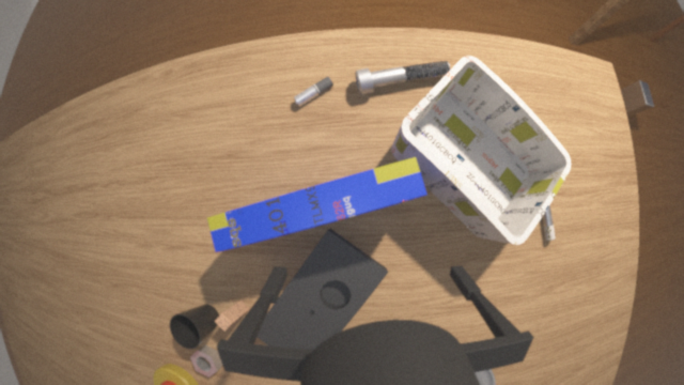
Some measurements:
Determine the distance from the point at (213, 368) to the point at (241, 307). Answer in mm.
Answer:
110 millimeters.
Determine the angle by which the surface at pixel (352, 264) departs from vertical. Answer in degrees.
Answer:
90 degrees.
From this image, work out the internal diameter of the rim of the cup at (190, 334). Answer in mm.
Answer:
43 millimeters.
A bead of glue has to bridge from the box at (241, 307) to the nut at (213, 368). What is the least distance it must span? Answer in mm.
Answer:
78 millimeters.
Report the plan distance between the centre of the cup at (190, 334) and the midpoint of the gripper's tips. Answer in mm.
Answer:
233 millimeters.
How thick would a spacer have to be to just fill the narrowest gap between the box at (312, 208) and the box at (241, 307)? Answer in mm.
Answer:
81 millimeters.
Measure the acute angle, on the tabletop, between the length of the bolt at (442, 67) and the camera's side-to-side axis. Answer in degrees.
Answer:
13 degrees.
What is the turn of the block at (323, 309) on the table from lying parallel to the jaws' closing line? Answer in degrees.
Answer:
55 degrees.
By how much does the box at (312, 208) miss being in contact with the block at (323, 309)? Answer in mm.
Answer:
7 millimeters.
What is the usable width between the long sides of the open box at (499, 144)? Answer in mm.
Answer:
107 millimeters.
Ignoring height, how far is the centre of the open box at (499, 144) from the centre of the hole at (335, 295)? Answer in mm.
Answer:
220 millimeters.
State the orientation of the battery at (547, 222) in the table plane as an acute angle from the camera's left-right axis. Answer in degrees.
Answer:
77 degrees.
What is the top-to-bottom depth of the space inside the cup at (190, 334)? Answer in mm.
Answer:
59 millimeters.
